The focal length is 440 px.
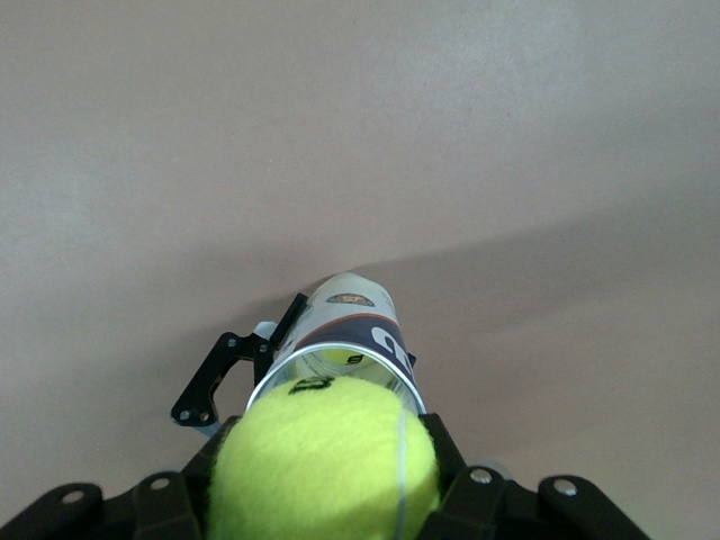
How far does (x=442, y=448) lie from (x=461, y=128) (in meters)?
0.283

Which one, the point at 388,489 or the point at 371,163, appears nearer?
the point at 388,489

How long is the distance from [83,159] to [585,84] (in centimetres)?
40.5

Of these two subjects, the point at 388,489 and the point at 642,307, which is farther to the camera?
the point at 642,307

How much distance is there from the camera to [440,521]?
0.285 ft

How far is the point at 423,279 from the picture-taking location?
37.7 cm

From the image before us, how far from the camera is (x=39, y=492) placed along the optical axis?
0.413 meters

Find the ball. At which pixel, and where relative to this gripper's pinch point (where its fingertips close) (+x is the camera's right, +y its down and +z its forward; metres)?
(324, 461), offset (0.000, -0.005, -0.038)

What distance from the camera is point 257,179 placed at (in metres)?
0.354

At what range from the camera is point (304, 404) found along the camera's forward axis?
0.461 ft

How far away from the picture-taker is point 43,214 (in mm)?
354

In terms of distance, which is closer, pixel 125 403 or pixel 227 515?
pixel 227 515

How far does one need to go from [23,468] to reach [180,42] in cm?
41.3

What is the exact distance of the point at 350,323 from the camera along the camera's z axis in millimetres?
218

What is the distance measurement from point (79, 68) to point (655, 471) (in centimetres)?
63.1

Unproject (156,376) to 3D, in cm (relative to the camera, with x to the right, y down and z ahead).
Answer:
(-18.6, 9.4, 39.1)

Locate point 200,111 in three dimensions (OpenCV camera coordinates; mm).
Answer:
(-127, -126, 340)

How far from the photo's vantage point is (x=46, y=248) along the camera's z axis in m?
0.360
